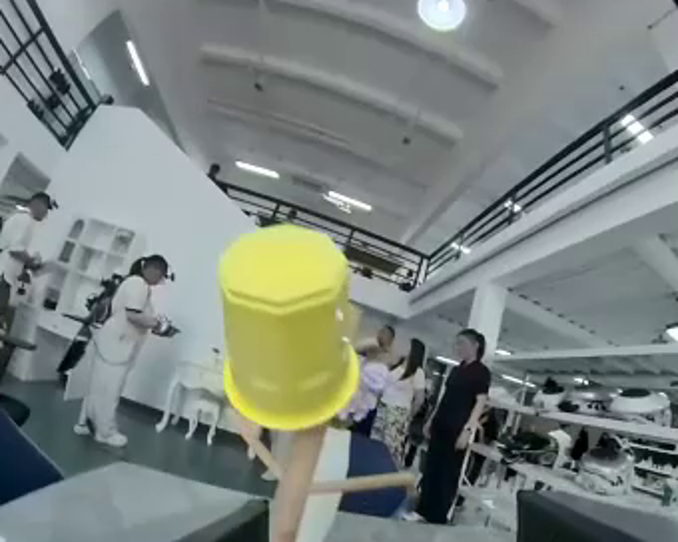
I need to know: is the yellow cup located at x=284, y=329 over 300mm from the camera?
no
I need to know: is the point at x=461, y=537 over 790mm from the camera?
no
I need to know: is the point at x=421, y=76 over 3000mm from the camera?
yes
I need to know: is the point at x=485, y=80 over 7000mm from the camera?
no
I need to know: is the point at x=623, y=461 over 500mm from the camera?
yes
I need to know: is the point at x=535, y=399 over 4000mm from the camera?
no
